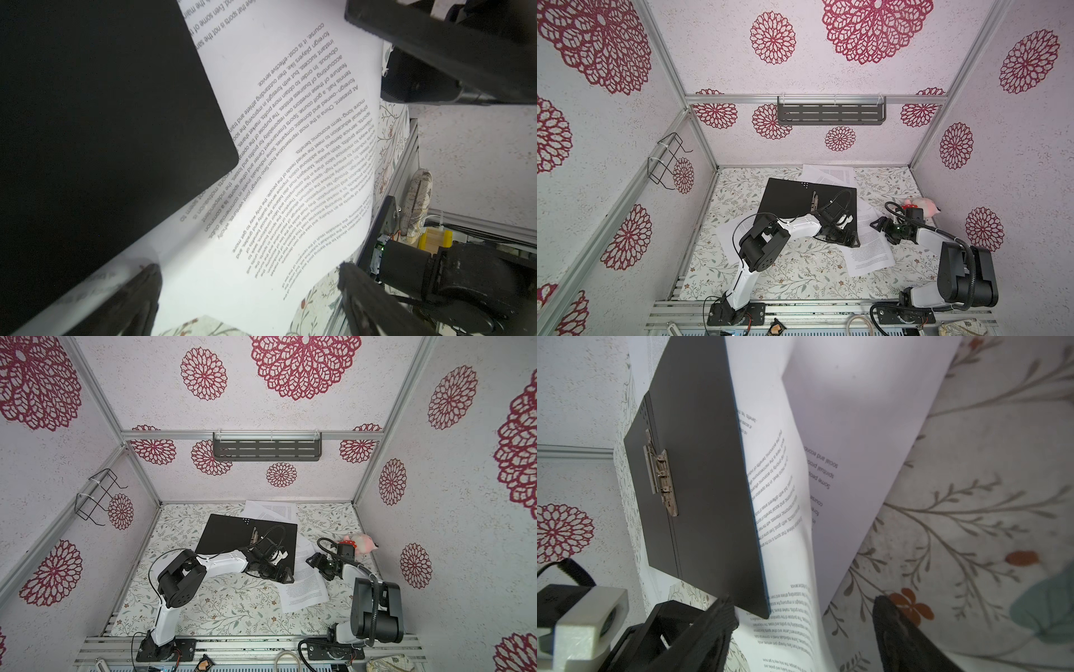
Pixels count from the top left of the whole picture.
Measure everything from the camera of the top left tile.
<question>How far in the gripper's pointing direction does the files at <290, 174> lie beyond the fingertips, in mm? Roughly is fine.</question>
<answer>68 millimeters</answer>
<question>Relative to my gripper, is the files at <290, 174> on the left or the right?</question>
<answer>Right</answer>
